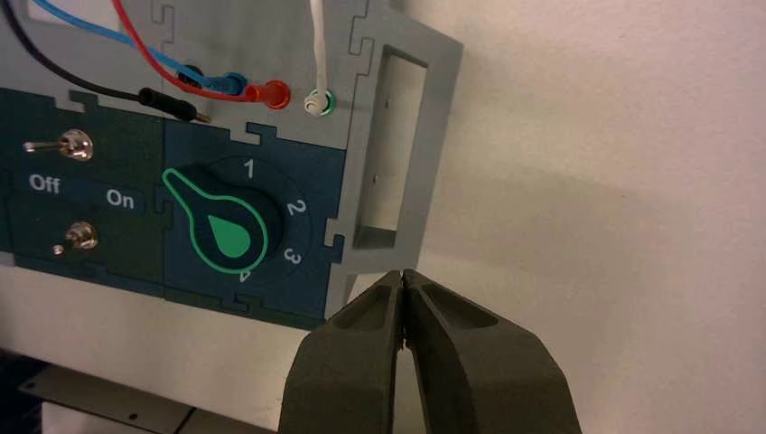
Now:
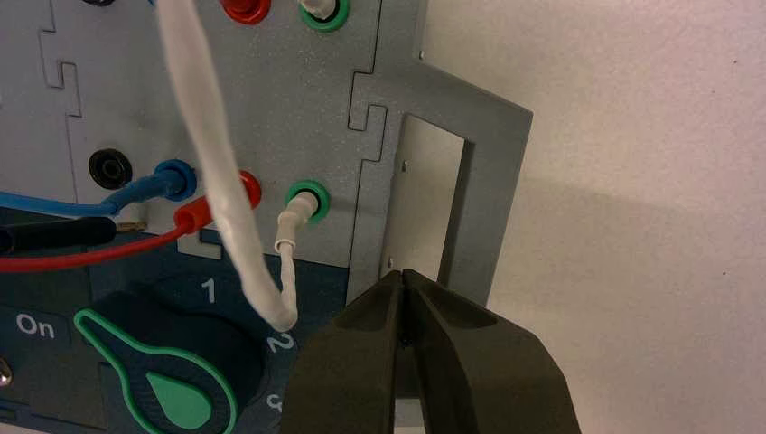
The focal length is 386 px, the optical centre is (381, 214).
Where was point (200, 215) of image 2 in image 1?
[259, 93]
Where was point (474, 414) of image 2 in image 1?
on the gripper
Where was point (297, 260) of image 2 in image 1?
[312, 144]
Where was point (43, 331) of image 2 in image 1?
[126, 203]
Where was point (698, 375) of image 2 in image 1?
[608, 279]
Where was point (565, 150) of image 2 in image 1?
[507, 99]
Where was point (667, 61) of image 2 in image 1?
[577, 35]
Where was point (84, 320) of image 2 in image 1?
[169, 175]
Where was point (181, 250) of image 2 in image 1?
[232, 138]
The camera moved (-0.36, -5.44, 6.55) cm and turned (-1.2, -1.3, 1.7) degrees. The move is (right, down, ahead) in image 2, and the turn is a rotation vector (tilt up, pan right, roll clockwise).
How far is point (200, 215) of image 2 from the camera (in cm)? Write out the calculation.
Same point in image 1: (259, 93)
Lens distortion: small
Corrected for the turn = (259, 93) rotated by (1.2, 1.3, -1.7) degrees = (264, 88)
Parallax in y = 88 - 215 = -127 px
Pixels from centre = 88 - 214 = -126 px
Depth = (focal length * move down - pixels from centre * move ahead) / parallax = (386 * (-5.44) - (-126) * 6.55) / (-127) = (-2099.84 - (-825.3)) / (-127) = -1274.54 / (-127) = 10.0 cm
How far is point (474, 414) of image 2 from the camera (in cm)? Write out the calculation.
Same point in image 1: it moves with the camera, so can't triangulate
Depth ≈ 6.9 cm
